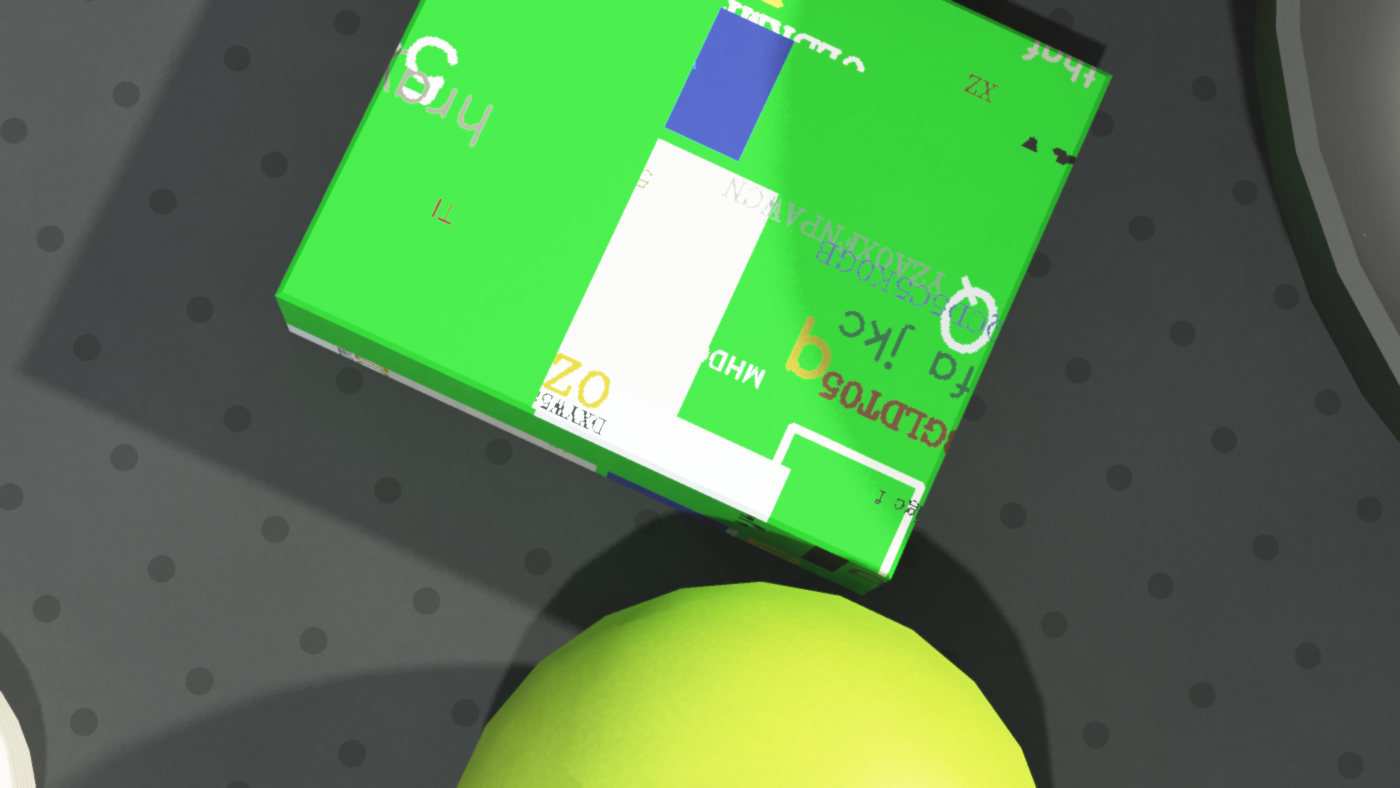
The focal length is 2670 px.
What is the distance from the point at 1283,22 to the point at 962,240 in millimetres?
58

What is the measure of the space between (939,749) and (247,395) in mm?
123

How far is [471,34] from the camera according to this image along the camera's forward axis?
36.8 cm

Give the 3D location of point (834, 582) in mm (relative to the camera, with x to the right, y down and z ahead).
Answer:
(20, 27, 390)

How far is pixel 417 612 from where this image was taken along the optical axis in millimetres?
385

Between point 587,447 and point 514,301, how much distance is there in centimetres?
2.3

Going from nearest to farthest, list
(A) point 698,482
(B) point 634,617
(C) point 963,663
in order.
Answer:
(B) point 634,617
(A) point 698,482
(C) point 963,663

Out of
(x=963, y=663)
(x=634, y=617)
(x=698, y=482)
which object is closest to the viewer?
(x=634, y=617)

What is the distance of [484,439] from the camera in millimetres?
390

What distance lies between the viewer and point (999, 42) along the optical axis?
1.228ft

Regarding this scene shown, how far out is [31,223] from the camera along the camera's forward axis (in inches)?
15.32

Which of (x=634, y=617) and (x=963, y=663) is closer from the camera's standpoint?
(x=634, y=617)

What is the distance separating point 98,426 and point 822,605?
115 mm

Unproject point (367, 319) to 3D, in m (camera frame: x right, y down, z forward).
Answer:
(-0.045, -0.010, 0.361)

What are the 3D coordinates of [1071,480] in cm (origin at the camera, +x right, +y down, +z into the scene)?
(5.5, 1.3, 39.6)

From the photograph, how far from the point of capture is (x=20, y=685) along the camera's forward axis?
1.244 ft

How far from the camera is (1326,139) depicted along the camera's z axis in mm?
381

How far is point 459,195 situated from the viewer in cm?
36.5

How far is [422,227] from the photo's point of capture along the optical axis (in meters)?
0.364

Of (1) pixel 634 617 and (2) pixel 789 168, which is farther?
(2) pixel 789 168

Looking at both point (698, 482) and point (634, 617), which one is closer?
point (634, 617)

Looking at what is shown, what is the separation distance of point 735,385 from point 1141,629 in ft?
0.249

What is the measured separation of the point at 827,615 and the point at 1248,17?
132mm
